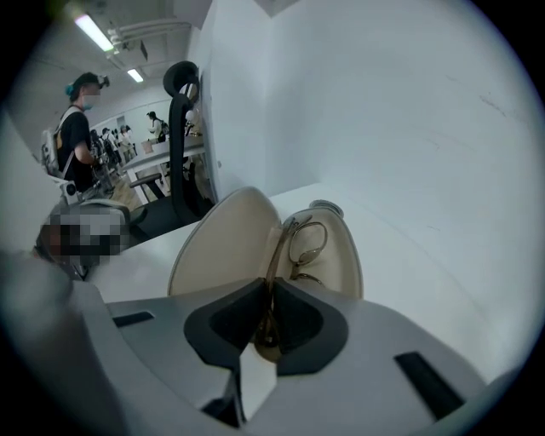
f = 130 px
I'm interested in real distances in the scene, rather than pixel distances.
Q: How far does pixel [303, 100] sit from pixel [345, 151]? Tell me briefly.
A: roughly 18.3 centimeters
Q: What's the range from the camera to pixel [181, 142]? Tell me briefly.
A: It's about 37.1 centimeters away.
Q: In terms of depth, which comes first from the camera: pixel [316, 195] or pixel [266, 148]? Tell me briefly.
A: Pixel [316, 195] is closest.
